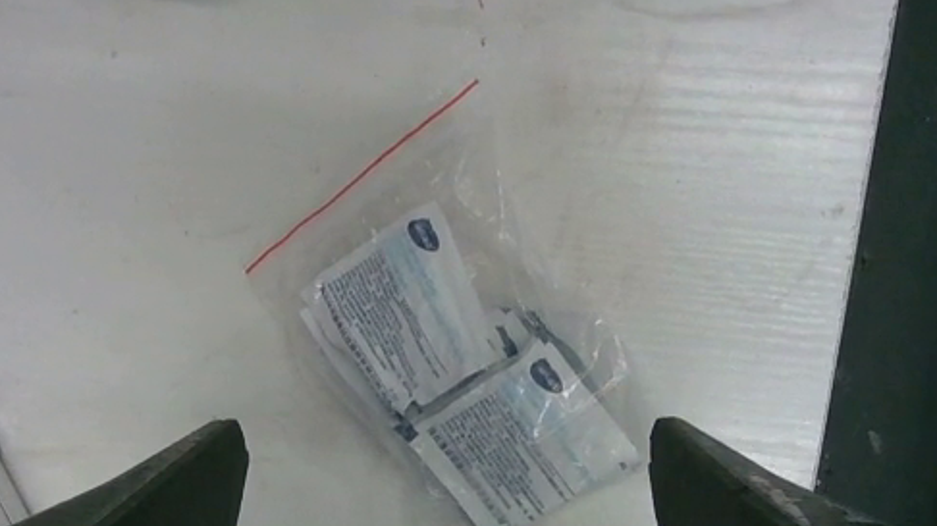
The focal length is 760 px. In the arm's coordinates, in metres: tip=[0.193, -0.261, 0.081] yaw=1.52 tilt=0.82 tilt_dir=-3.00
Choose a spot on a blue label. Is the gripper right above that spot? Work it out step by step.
Blue label: at (425, 234)
Going straight down, the gripper lands at: (484, 395)
Gap right in the picture ≈ -0.018 m
Gap up in the picture ≈ 0.042 m
Picture right, in the arm's axes = (cos(yaw), sin(yaw)) = (cos(1.52), sin(1.52)) = (0.051, 0.999)
Picture up, in the arm's axes = (-sin(yaw), cos(yaw)) = (-0.999, 0.051)
Move = gap right · picture right + gap up · picture up = -0.018 · (0.051, 0.999) + 0.042 · (-0.999, 0.051) = (-0.043, -0.016) m
Goal = tip + move = (0.193, -0.261) + (-0.043, -0.016) = (0.150, -0.277) m
Length of the move = √((-0.043)² + (-0.016)²) = 0.046 m
Lined up (within 0.02 m)? 0.046 ≥ 0.02, so no
